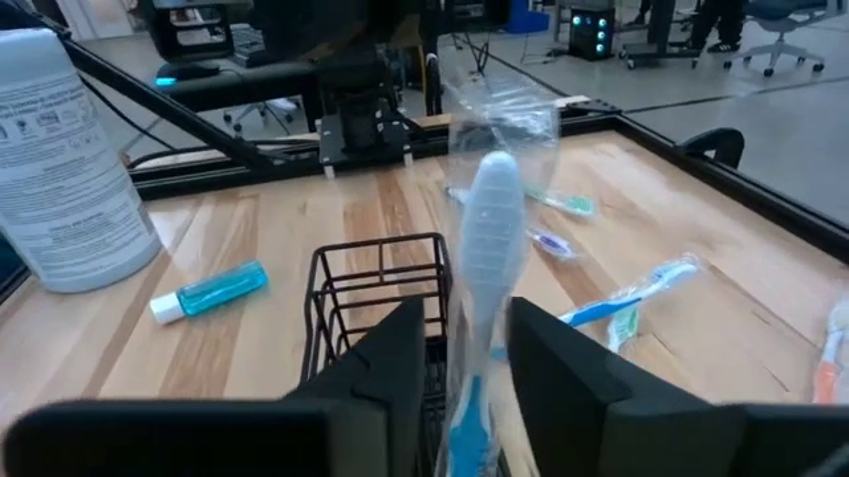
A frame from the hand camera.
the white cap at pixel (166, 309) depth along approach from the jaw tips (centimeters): 20.8
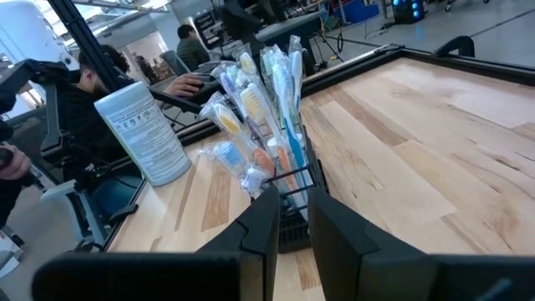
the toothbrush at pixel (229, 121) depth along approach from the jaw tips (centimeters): 12.9
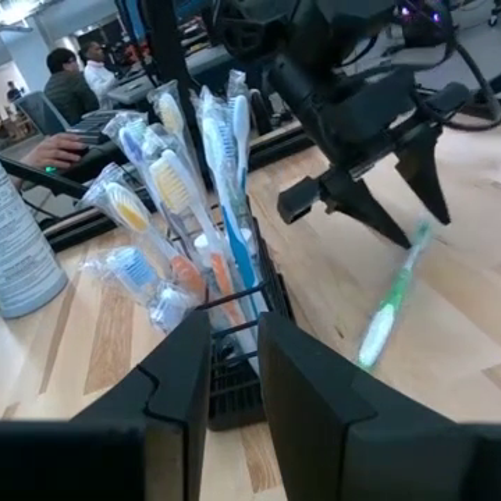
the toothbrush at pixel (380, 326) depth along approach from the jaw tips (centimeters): 19.4
